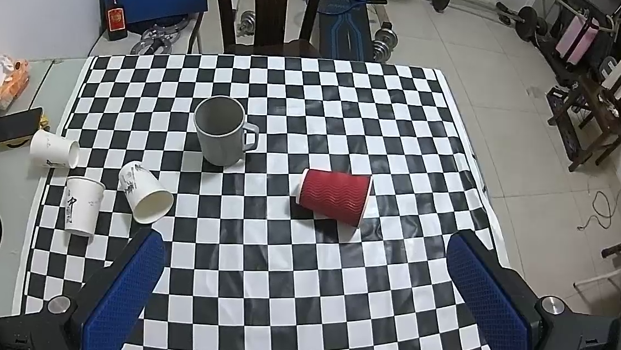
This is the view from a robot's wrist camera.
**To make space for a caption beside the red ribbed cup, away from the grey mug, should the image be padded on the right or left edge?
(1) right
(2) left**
1

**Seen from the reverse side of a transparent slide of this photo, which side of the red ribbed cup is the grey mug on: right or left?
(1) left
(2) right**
2

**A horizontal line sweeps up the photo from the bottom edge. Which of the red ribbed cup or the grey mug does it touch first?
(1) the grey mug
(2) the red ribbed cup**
2

